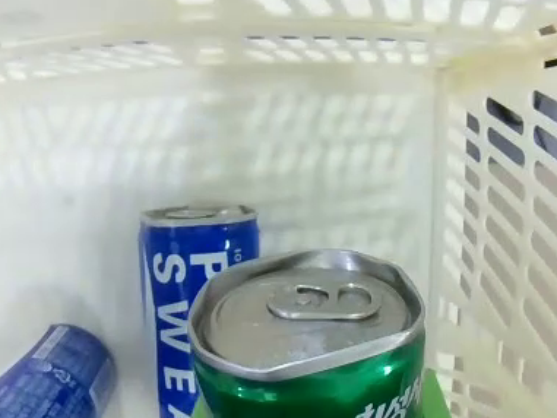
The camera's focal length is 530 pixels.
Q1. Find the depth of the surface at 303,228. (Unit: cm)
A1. 24.8 cm

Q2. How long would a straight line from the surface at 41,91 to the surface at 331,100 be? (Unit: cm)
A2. 13.7 cm

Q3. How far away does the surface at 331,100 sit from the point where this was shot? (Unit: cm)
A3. 24.0 cm

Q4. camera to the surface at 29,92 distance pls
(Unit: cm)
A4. 23.1 cm

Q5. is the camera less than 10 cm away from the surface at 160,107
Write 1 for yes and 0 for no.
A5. 0

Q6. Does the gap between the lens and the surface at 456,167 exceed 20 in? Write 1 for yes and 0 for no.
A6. 0

